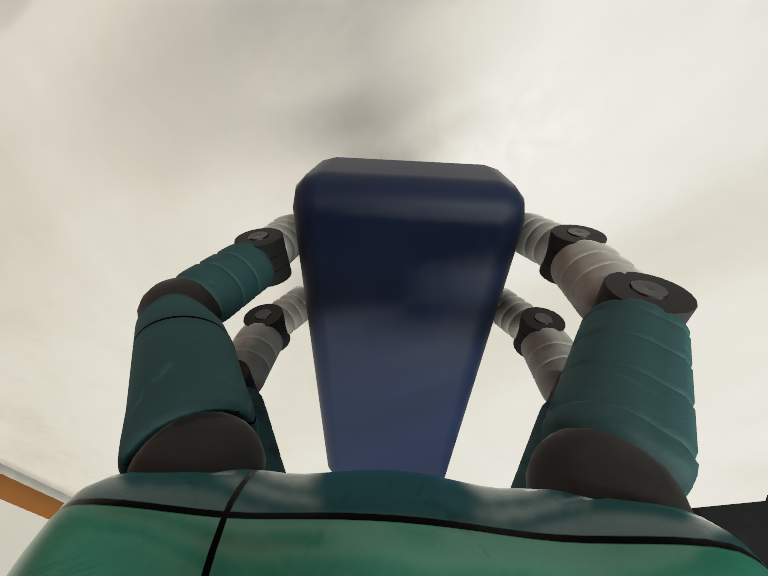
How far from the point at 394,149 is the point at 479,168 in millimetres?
192

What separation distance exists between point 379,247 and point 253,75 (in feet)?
0.84

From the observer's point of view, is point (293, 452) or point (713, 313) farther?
point (293, 452)

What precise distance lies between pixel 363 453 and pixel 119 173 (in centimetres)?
37.2

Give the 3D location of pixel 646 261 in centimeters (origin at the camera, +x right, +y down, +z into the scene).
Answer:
(29.1, -2.9, 33.1)

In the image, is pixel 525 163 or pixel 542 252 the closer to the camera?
pixel 542 252

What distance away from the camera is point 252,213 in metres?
0.33

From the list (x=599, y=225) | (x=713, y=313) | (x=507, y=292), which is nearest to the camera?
(x=507, y=292)

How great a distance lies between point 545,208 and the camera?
12.05 inches

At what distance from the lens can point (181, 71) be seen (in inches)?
10.32

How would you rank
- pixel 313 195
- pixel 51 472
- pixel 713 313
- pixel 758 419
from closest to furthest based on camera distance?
pixel 313 195
pixel 713 313
pixel 758 419
pixel 51 472

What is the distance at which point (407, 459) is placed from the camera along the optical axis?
18.6cm

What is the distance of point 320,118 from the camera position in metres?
0.28

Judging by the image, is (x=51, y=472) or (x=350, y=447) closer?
(x=350, y=447)

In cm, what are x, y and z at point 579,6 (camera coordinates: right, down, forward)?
(14.6, -21.0, 22.3)

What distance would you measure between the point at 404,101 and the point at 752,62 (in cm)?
27.3

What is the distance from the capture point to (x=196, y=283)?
80 millimetres

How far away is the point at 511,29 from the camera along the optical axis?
0.23m

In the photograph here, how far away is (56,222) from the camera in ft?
1.16

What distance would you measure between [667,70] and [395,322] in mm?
314

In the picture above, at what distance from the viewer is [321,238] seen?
0.348 feet

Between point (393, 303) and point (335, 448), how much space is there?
11.9 cm

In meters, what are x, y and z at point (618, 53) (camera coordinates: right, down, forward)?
(0.186, -0.186, 0.236)
